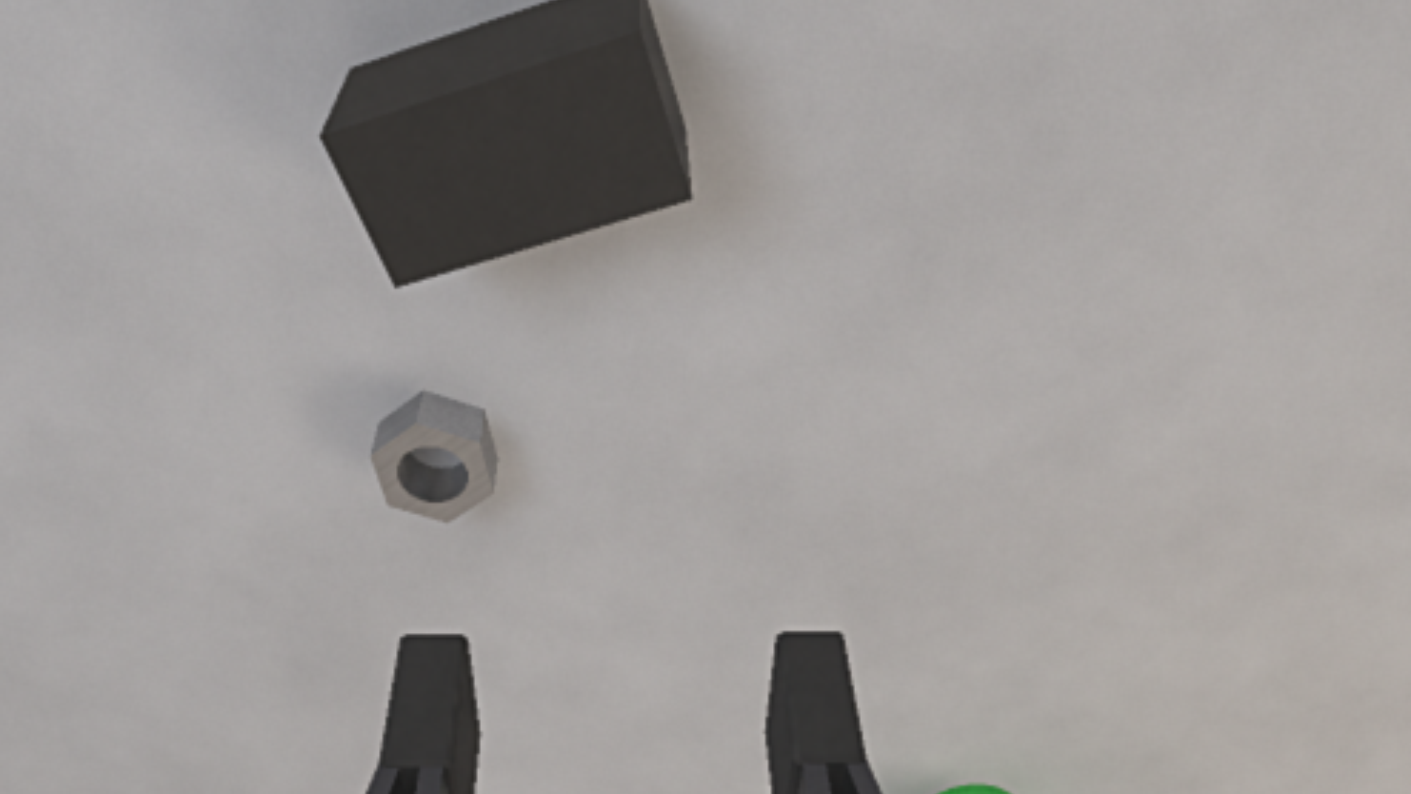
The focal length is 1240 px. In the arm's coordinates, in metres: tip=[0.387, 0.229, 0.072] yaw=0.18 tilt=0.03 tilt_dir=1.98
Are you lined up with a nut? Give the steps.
Nut: pixel (424, 478)
Where the gripper would land: (623, 212)
Error right in the image ≈ -0.047 m
Error up in the image ≈ -0.082 m
Image right, in the arm's axes = (cos(yaw), sin(yaw)) = (cos(0.18), sin(0.18)) = (0.984, 0.179)
Image up, in the arm's axes = (-sin(yaw), cos(yaw)) = (-0.179, 0.984)
Move = error right × image right + error up × image up = -0.047 × (0.984, 0.179) + (-0.082) × (-0.179, 0.984) = (-0.032, -0.089) m
New position = tip + move = (0.387, 0.229) + (-0.032, -0.089) = (0.355, 0.140) m
Distance to move = √((-0.032)² + (-0.089)²) = 0.095 m
Lined up (within 0.02 m)? 0.095 ≥ 0.02, so no
